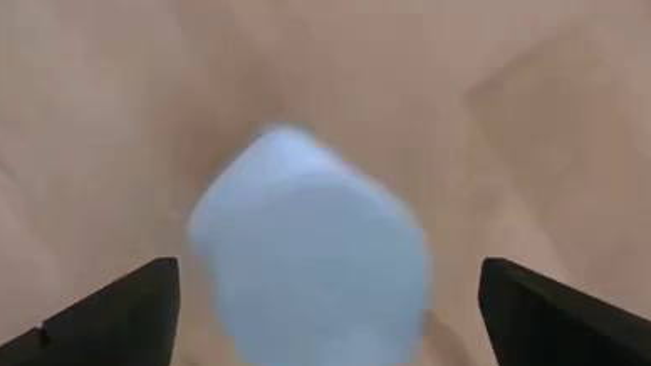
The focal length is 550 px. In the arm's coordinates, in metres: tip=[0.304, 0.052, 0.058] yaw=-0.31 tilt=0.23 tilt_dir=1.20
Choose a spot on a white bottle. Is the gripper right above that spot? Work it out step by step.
White bottle: pixel (306, 237)
Where the gripper would land: (337, 276)
Offset right in the picture ≈ -0.006 m
Offset up in the picture ≈ 0.009 m
Picture right, in the arm's axes = (cos(yaw), sin(yaw)) = (cos(-0.31), sin(-0.31)) = (0.952, -0.305)
Picture up, in the arm's axes = (-sin(yaw), cos(yaw)) = (0.305, 0.952)
Move = offset right · picture right + offset up · picture up = -0.006 · (0.952, -0.305) + 0.009 · (0.305, 0.952) = (-0.003, 0.010) m
New position = tip + move = (0.304, 0.052) + (-0.003, 0.010) = (0.301, 0.062) m
Distance to move = √((-0.003)² + 0.010²) = 0.010 m
Lined up (within 0.02 m)? 0.010 < 0.02, so yes
